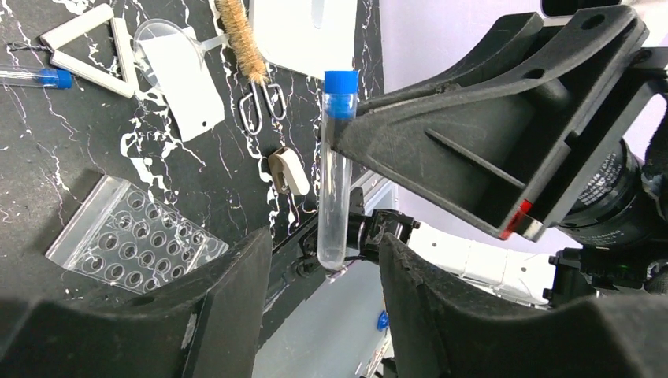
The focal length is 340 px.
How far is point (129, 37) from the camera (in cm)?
28.1
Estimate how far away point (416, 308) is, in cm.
7.6
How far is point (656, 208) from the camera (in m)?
0.189
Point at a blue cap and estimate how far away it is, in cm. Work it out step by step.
Position in the image: (339, 79)
Edges: (324, 82), (357, 82)
Apparent size = 357 - 324 = 33 px
Physical size ≈ 1.2 cm
Distance = focal length * physical size / apparent size = 340 * 1.2 / 33 = 12.4 cm
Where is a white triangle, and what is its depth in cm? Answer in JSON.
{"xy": [61, 35], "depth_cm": 23.8}
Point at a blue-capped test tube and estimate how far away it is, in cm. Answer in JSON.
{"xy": [26, 76], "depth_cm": 22.7}
